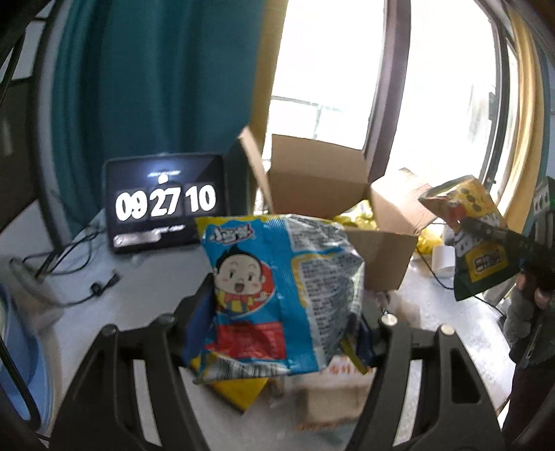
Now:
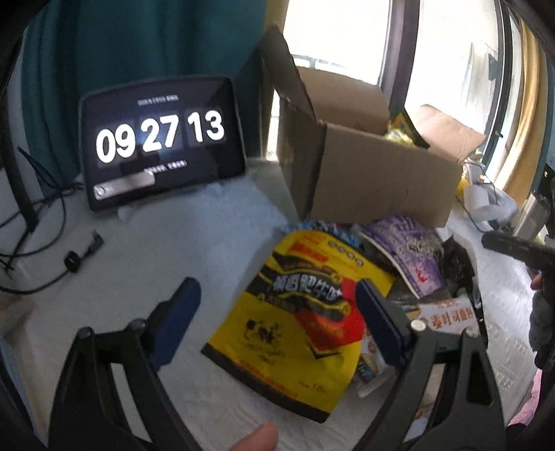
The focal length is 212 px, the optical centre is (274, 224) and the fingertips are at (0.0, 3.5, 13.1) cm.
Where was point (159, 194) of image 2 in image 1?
[163, 248]
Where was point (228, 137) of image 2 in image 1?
[217, 207]
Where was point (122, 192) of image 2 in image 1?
[134, 244]
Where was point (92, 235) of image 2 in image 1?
[112, 272]
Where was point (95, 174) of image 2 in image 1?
[115, 227]
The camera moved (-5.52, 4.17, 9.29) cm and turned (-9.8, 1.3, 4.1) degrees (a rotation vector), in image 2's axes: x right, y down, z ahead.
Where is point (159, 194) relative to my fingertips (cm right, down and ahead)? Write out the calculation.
In image 1: (163, 248)
Lens distortion: too large to triangulate
Depth by eye ≈ 26.4 cm
Right of the camera ≈ -16.1 cm
Down from the camera ≈ -4.2 cm
From the fingertips = (right, down, depth) - fingertips = (-16.1, -4.2, 26.4) - (0.0, 3.5, 13.1) = (-16.1, -7.7, 13.3) cm
If I closed now, would that point be between the fingertips? no
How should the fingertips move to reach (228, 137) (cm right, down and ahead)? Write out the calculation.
In image 1: (217, 207)
Lens distortion: too large to triangulate
Depth by eye ≈ 30.3 cm
Right of the camera ≈ -7.2 cm
Down from the camera ≈ -13.3 cm
From the fingertips = (right, down, depth) - fingertips = (-7.2, -13.3, 30.3) - (0.0, 3.5, 13.1) = (-7.2, -16.8, 17.2) cm
If I closed now, would that point be between the fingertips? no
